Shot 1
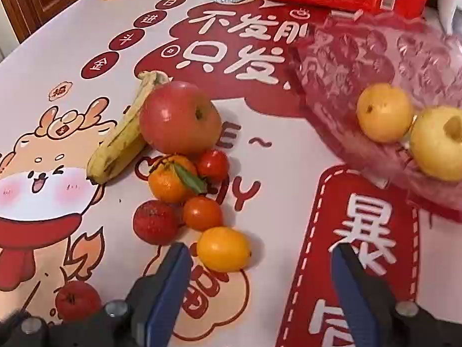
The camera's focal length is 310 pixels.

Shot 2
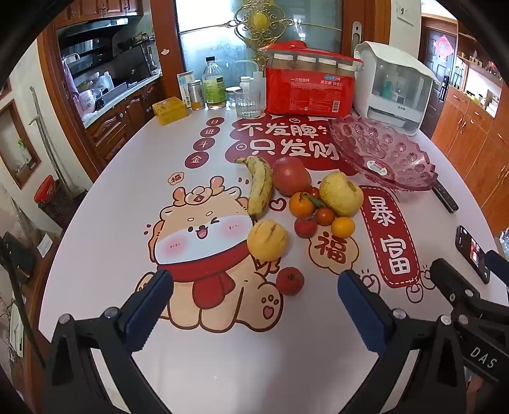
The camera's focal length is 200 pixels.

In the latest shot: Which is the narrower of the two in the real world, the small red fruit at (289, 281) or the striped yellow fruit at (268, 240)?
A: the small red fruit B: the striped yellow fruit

A

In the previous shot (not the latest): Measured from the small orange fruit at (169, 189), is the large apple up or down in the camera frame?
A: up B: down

A

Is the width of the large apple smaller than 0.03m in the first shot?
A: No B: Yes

A

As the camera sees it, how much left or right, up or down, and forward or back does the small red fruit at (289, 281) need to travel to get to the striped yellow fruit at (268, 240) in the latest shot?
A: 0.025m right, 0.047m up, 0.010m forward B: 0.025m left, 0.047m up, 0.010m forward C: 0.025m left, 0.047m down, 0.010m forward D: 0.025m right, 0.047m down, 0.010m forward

B

